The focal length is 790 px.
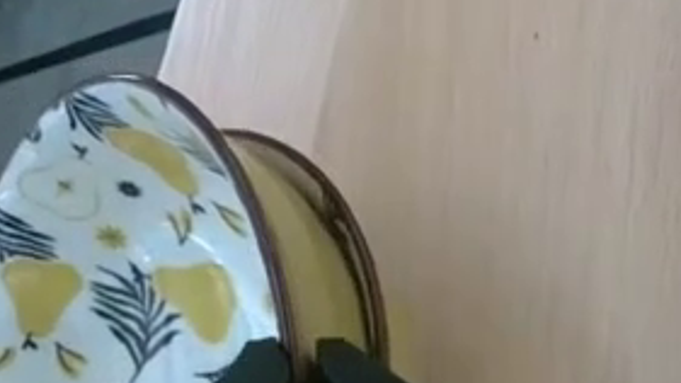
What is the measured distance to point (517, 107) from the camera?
20.7cm

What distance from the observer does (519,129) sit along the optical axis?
203 mm

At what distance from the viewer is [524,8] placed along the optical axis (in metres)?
0.22

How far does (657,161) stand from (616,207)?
13mm

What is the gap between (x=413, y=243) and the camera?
20.9 centimetres

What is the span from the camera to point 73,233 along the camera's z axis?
171mm

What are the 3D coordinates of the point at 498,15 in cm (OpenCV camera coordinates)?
(4.1, -4.7, 22.2)

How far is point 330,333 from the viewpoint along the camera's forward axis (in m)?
0.12

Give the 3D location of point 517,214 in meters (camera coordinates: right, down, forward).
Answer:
(0.041, 0.006, 0.194)

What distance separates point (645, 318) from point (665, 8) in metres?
0.07

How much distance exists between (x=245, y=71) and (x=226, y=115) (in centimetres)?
1.7

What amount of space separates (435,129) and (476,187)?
2.4cm

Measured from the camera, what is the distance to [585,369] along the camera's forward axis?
0.17 metres

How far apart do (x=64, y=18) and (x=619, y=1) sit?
8.204 feet

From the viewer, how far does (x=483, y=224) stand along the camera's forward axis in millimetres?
198

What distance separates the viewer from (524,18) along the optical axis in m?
0.22

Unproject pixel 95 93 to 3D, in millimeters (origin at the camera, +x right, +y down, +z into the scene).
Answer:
(-49, -20, 155)

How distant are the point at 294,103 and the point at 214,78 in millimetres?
49
